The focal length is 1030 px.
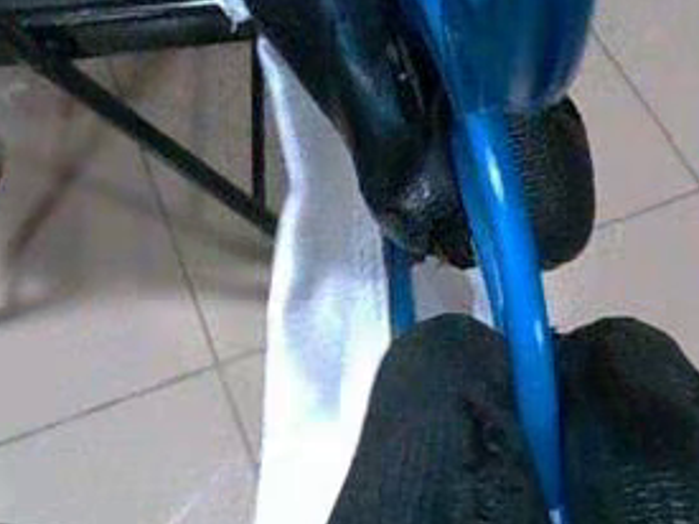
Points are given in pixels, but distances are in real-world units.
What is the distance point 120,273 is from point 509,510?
1.059m

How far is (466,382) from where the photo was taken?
0.246 feet

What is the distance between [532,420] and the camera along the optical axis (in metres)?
0.075

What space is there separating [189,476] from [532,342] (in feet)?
2.969

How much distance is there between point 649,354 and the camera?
8.0cm

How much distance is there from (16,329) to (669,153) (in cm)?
69.5

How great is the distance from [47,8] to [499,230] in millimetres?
736

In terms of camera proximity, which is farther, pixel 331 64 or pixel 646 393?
pixel 331 64

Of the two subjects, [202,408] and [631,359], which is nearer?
[631,359]

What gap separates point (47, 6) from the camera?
764mm

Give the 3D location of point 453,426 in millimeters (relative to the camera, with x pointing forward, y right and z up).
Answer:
(70, 7, -11)

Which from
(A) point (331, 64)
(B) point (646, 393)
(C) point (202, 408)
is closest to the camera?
(B) point (646, 393)

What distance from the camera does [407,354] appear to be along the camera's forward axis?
81mm

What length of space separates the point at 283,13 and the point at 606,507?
82mm

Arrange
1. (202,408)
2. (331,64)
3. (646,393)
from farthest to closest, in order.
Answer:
(202,408), (331,64), (646,393)

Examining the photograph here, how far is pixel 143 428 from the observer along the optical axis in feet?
3.230

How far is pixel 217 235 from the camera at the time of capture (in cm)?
110.8

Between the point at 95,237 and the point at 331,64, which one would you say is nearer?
the point at 331,64

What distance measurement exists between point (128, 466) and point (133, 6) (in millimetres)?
427

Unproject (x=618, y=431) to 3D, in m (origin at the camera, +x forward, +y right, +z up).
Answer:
(0.070, 0.019, -0.012)

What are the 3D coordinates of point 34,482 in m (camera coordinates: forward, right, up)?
(0.968, -0.286, -0.202)

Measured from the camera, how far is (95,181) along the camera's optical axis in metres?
1.176

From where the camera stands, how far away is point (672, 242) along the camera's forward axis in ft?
3.261
